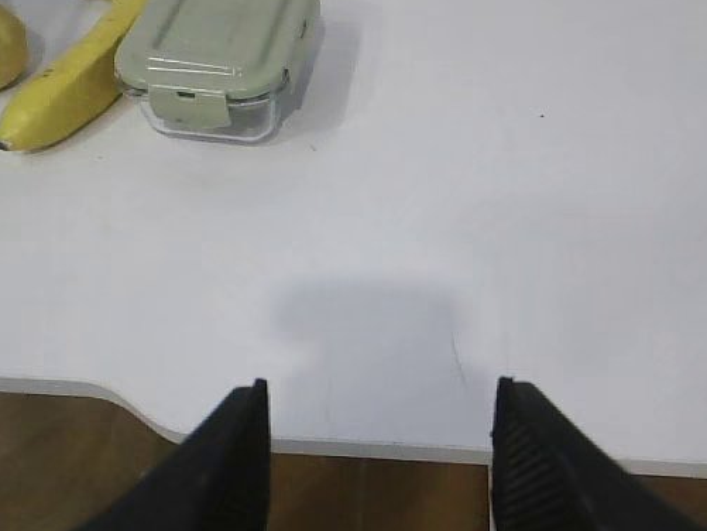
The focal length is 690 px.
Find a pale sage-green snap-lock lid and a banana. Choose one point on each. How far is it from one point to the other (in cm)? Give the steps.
Pale sage-green snap-lock lid: pixel (218, 37), depth ~ 41.6 cm
Banana: pixel (69, 93), depth ~ 43.0 cm
Difference across the image ~ 9.9 cm
Depth difference = 43.0 - 41.6 = 1.4 cm
Total distance = sqrt(difference across the image**2 + depth difference**2) = sqrt(9.9**2 + 1.4**2) = 10.0 cm
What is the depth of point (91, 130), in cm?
45.3
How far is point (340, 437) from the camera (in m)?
0.335
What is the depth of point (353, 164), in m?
0.441
